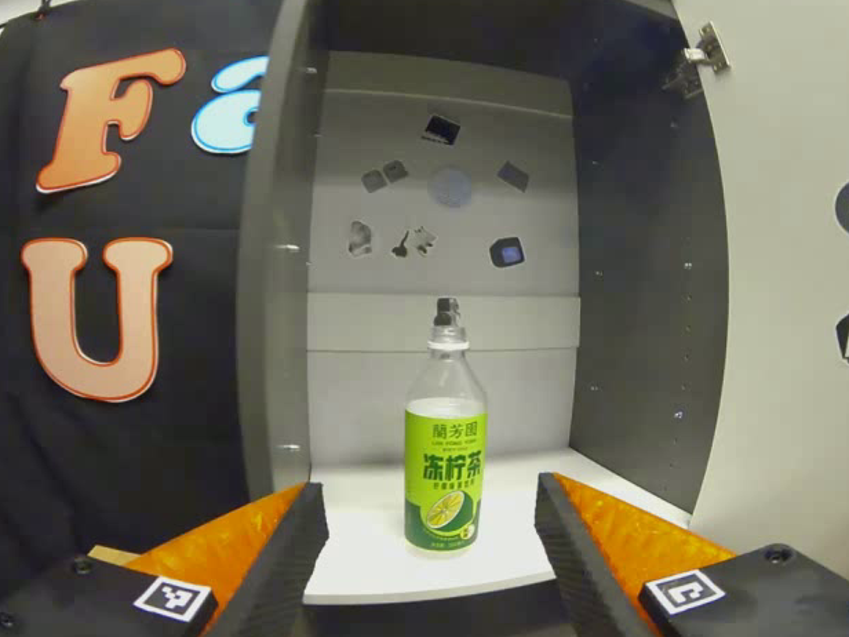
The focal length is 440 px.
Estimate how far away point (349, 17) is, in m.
0.43
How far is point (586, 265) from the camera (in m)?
0.57
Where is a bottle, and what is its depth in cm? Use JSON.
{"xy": [448, 403], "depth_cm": 30.4}
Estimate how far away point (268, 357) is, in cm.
23.5
